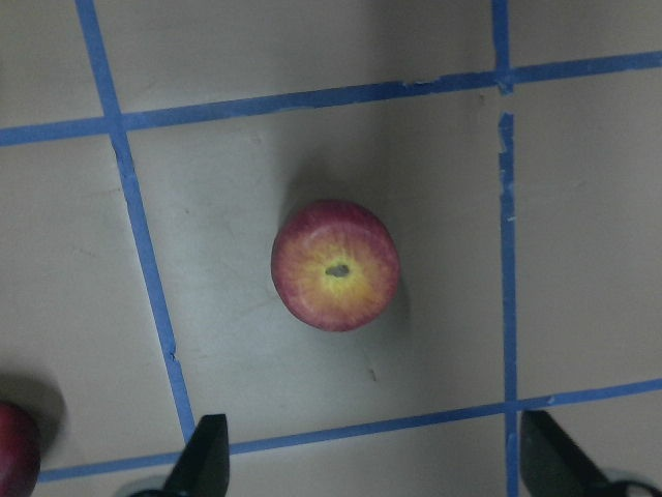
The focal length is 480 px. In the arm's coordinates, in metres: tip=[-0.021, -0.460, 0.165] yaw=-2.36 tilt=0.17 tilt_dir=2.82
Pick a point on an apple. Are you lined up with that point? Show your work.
Apple: at (334, 254)
Spot straight below the gripper: (342, 305)
Offset right in the picture ≈ -0.004 m
Offset up in the picture ≈ 0.029 m
Picture right, in the arm's axes = (cos(yaw), sin(yaw)) = (cos(-2.36), sin(-2.36)) = (-0.710, -0.704)
Picture up, in the arm's axes = (-sin(yaw), cos(yaw)) = (0.704, -0.710)
Move = offset right × picture right + offset up × picture up = -0.004 × (-0.710, -0.704) + 0.029 × (0.704, -0.710) = (0.023, -0.018) m
New position = tip + move = (-0.021, -0.460) + (0.023, -0.018) = (0.002, -0.478) m
Length of the move = √(0.023² + (-0.018)²) = 0.029 m
Lined up (within 0.02 m)? 0.029 ≥ 0.02, so no
